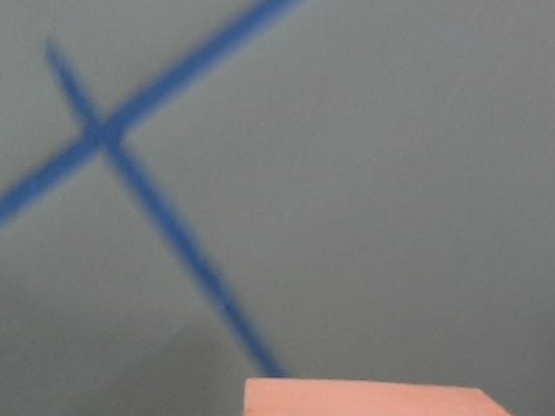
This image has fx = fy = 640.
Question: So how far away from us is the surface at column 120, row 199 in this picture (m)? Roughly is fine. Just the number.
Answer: 0.27

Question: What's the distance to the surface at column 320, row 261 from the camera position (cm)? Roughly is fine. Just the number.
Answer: 27

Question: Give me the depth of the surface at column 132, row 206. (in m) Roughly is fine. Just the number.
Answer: 0.27

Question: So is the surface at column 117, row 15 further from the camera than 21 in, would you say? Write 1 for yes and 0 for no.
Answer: 0

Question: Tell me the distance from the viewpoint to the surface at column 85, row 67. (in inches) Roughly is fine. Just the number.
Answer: 11

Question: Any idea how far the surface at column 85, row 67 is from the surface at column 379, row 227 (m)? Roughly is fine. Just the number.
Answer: 0.14

